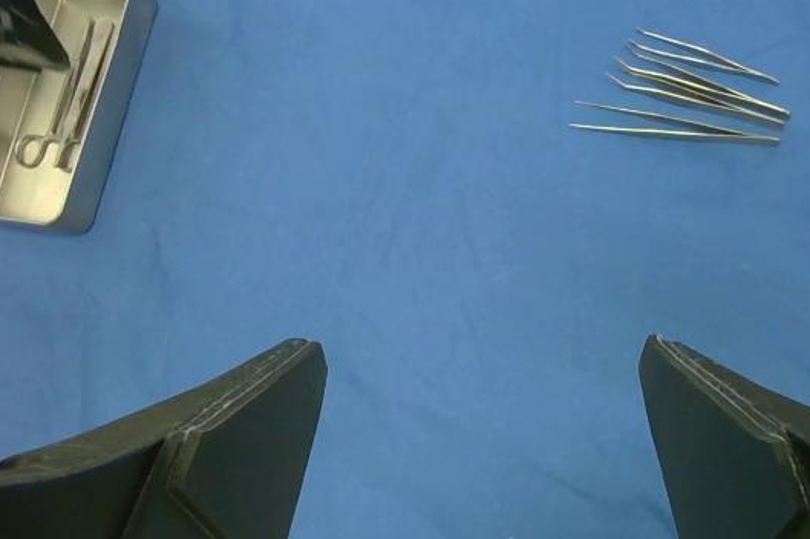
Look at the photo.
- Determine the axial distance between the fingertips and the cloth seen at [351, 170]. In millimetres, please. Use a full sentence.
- Depth-wise, along the approach, the cloth seen at [351, 170] lies in front of the fingers by 239 millimetres.
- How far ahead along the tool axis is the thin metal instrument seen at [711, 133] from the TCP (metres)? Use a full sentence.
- The thin metal instrument seen at [711, 133] lies ahead of the gripper tips, along the gripper axis, by 0.238 metres.
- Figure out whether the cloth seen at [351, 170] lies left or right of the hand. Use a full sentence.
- Relative to my fingers, the cloth seen at [351, 170] is on my left.
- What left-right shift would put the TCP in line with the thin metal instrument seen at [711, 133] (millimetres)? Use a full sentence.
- Measured left/right from the fingertips, the thin metal instrument seen at [711, 133] sits 152 millimetres right.
